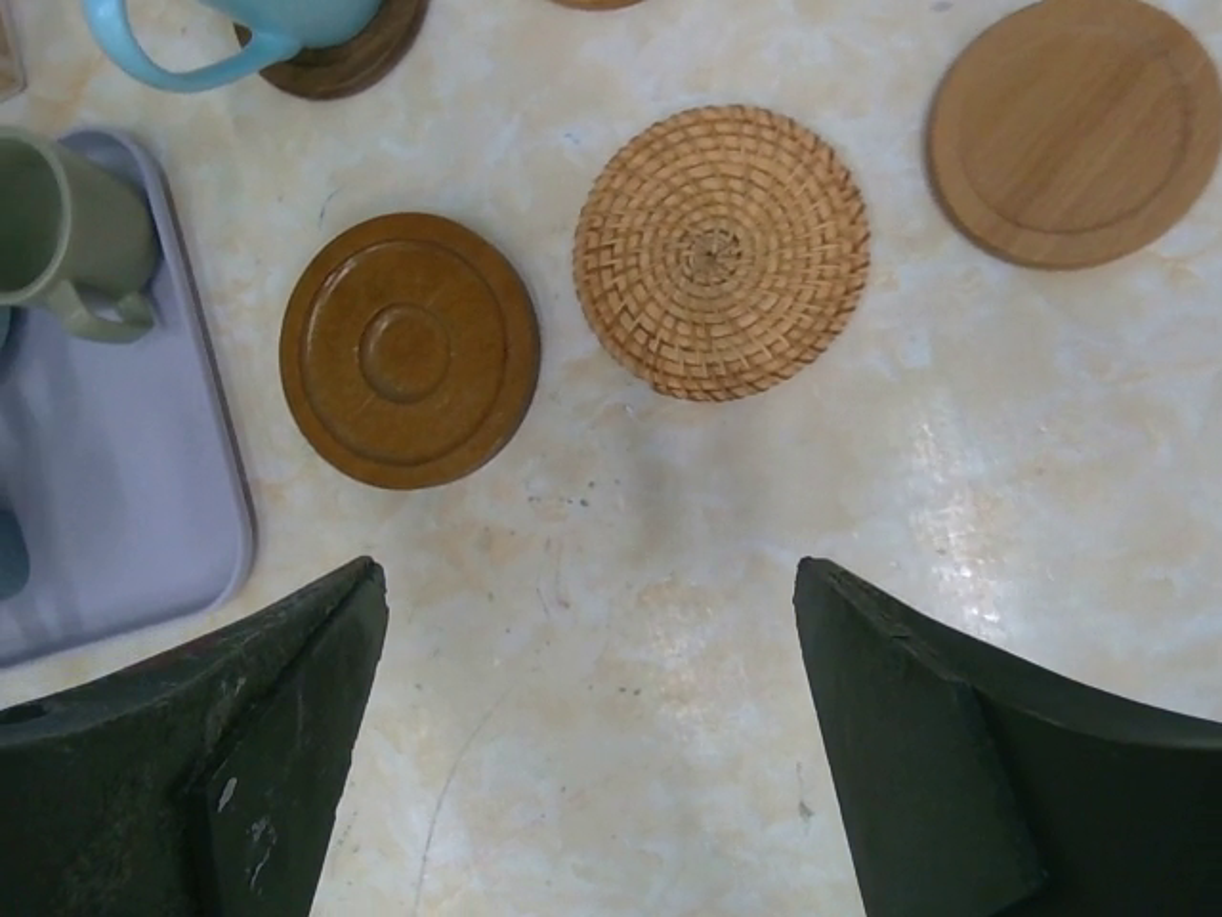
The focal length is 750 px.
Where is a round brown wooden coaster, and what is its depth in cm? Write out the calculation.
Location: (409, 339)
Opposite edges: (410, 214), (410, 488)
Size in the image = 488 - 214 = 274 px
Real size ≈ 10.7 cm
Depth = focal length * real size / size in the image = 750 * 10.7 / 274 = 29.3 cm
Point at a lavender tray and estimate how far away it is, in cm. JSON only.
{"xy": [121, 472], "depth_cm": 33.5}
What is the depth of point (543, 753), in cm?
29.8
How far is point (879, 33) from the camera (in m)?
0.26
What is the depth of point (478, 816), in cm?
30.5
